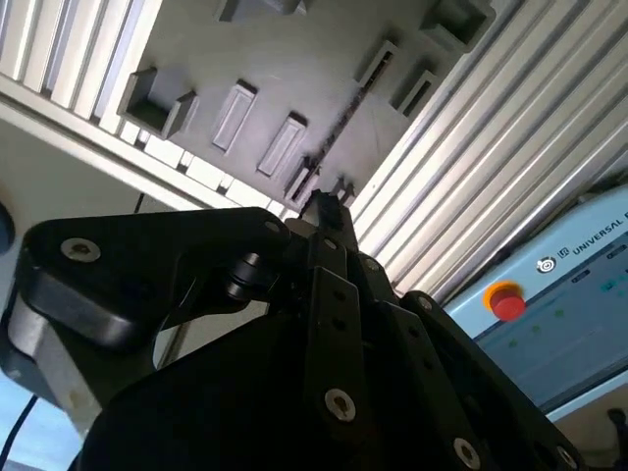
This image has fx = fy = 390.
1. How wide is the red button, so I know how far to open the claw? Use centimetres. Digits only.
2.7
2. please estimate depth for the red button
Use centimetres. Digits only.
35.4
